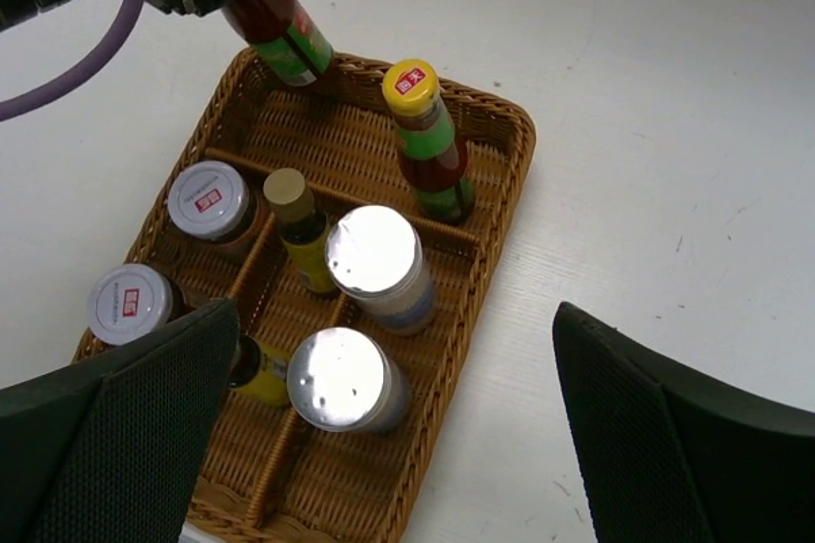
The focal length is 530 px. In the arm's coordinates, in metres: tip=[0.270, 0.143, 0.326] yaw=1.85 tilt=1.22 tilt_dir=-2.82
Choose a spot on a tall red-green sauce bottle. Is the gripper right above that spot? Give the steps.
Tall red-green sauce bottle: pixel (282, 27)
Where the gripper would land: (448, 387)
Error right in the picture ≈ -0.118 m
Error up in the picture ≈ 0.257 m
Picture right, in the arm's axes = (cos(yaw), sin(yaw)) = (cos(1.85), sin(1.85)) = (-0.276, 0.961)
Picture up, in the arm's axes = (-sin(yaw), cos(yaw)) = (-0.961, -0.276)
Move = error right × picture right + error up × picture up = -0.118 × (-0.276, 0.961) + 0.257 × (-0.961, -0.276) = (-0.214, -0.184) m
Target = tip + move = (0.270, 0.143) + (-0.214, -0.184) = (0.056, -0.041) m
Length of the move = √((-0.214)² + (-0.184)²) = 0.282 m
Lined up (within 0.02 m)? 0.282 ≥ 0.02, so no
